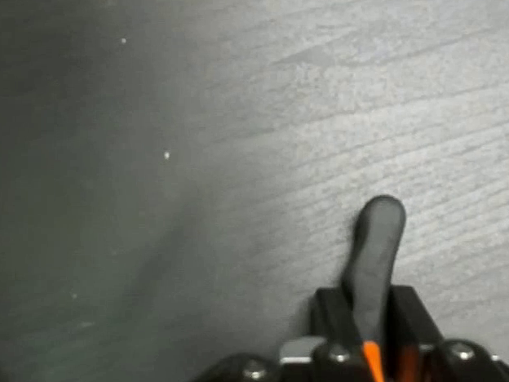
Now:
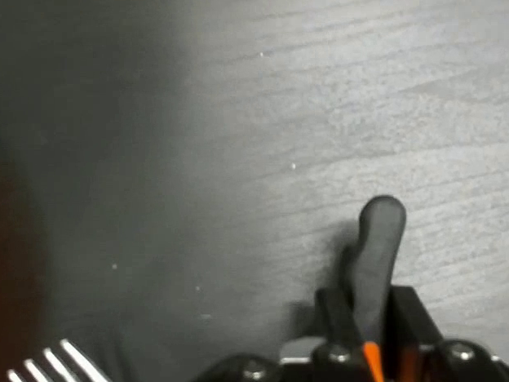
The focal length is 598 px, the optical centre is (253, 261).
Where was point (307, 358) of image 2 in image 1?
on the gripper
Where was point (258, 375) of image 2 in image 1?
on the gripper
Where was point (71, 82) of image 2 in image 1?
out of view
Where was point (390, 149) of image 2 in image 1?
[269, 126]
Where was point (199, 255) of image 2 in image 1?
[74, 260]
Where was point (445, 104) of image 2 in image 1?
[325, 70]
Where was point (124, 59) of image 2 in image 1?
out of view
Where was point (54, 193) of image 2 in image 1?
out of view
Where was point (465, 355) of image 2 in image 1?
on the gripper
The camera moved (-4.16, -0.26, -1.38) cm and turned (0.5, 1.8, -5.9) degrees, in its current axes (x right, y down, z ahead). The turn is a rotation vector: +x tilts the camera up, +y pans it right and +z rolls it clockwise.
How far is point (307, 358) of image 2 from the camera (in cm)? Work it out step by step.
In image 1: it moves with the camera, so can't triangulate
Estimated depth: about 13.4 cm
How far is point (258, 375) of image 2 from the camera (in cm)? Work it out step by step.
In image 1: it moves with the camera, so can't triangulate
Estimated depth: about 11.8 cm
